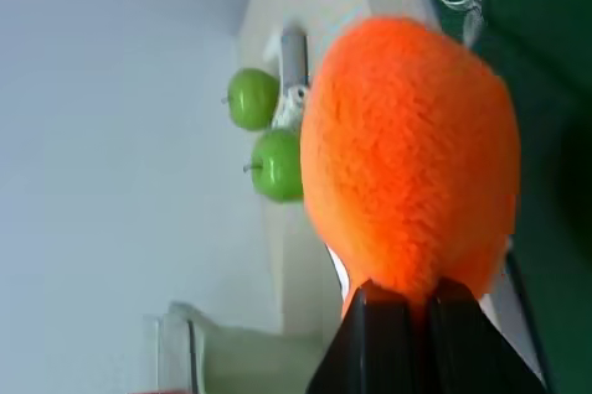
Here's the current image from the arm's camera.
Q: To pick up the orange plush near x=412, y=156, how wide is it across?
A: 43 mm
